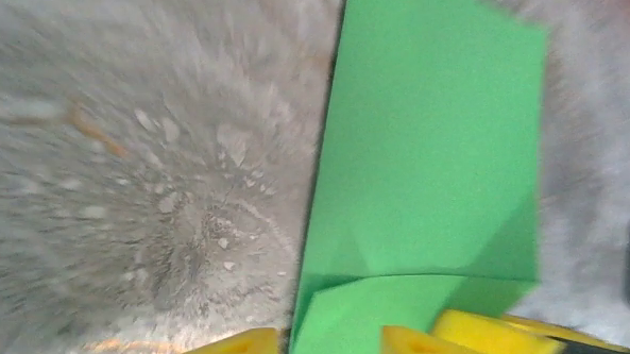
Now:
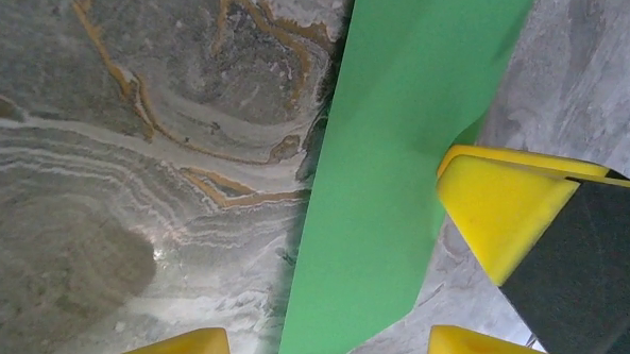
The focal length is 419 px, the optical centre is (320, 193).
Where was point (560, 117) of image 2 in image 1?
[577, 270]
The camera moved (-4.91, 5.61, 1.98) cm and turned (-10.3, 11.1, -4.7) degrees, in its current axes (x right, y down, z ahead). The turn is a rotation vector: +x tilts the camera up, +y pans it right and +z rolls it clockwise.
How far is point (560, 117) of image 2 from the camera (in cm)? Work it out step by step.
Same point in image 1: (577, 270)
Lens distortion: small
With the camera's turn undone = (577, 270) rotated by (10.3, -11.1, 4.7) degrees = (469, 206)
Parallax in x = 469 - 560 = -91 px
Pixels from centre = 469 - 320 = 149 px
Depth = (focal length * move right - pixels from centre * move ahead) / parallax = (419 * (-4.91) - 149 * 1.98) / (-91) = (-2057.29 - 295.02) / (-91) = -2352.31 / (-91) = 25.8 cm
